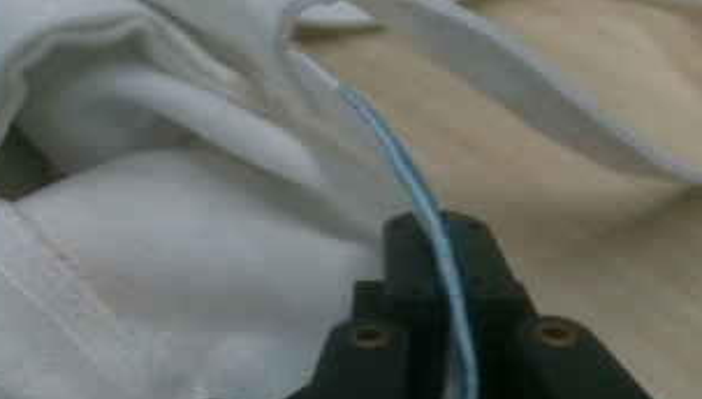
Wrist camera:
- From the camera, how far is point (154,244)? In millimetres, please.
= 112
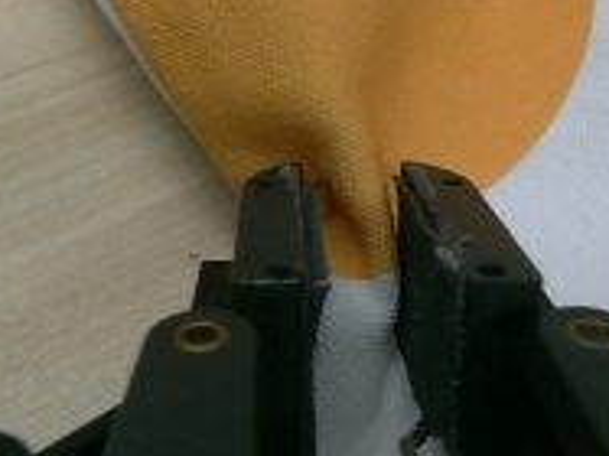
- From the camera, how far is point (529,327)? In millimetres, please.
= 70
